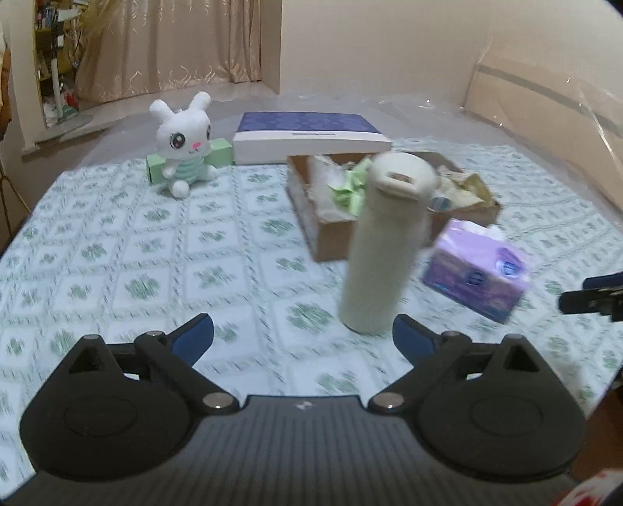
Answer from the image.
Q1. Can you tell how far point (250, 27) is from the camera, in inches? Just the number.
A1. 58.8

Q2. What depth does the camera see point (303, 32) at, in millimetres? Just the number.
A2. 1104

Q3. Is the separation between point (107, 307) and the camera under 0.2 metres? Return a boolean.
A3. false

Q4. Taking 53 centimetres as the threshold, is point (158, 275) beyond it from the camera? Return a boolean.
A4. false

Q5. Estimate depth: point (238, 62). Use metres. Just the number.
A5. 1.671

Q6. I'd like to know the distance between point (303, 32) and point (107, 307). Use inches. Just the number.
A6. 54.1

